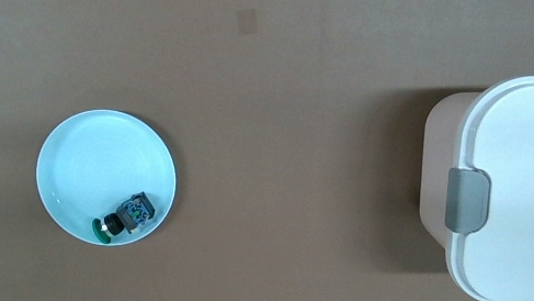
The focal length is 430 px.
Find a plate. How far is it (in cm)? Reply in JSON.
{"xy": [103, 156], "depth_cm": 56.6}
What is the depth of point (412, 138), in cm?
55.4
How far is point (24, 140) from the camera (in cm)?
56.9
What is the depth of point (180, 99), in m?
0.55
